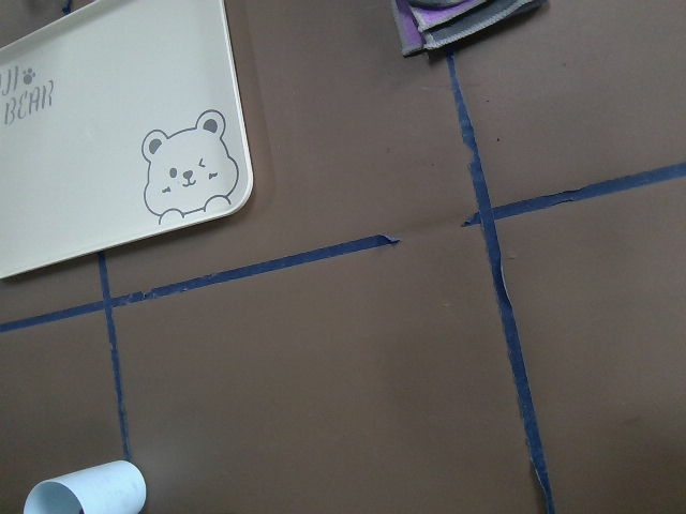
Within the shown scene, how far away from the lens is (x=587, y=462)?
36.6cm

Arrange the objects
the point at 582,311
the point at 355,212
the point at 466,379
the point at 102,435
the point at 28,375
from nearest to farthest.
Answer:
1. the point at 582,311
2. the point at 466,379
3. the point at 355,212
4. the point at 102,435
5. the point at 28,375

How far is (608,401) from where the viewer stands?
36.4cm

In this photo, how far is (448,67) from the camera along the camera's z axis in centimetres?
41.4

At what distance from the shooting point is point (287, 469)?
448mm

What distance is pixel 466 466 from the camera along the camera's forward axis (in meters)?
0.395

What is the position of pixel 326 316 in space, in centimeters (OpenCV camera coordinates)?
(-1.6, 5.5, 44.2)

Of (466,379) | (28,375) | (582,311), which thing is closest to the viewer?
(582,311)

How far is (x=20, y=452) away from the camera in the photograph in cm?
55.9

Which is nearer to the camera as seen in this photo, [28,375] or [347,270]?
[347,270]

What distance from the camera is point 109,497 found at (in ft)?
1.475

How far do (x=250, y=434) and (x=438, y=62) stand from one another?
14.66 inches

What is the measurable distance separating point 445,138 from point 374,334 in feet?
0.578

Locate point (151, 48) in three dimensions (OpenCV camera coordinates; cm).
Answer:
(-20.2, -21.7, 52.0)

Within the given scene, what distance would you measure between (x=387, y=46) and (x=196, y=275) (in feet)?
0.916

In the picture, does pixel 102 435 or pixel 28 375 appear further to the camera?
pixel 28 375

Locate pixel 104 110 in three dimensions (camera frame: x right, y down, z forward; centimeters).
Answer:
(-26.1, -15.7, 53.8)

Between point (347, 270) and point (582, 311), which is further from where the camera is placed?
point (347, 270)

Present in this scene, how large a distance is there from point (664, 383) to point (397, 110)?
293mm

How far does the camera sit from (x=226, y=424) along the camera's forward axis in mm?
471

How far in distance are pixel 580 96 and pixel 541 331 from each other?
0.599 ft

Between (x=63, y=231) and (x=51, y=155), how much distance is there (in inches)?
3.55

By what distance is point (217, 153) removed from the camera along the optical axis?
1.595ft
